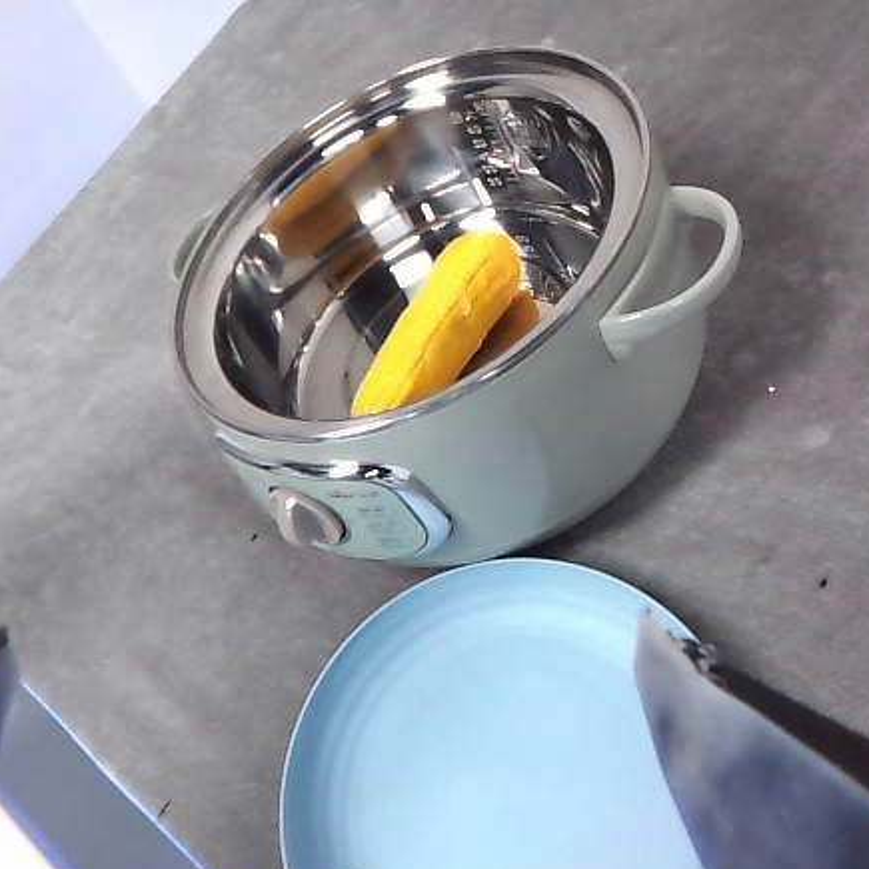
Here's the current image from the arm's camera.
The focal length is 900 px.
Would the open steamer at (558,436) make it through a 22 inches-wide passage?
Yes.
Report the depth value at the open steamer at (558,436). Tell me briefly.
Roughly 14.8 inches.
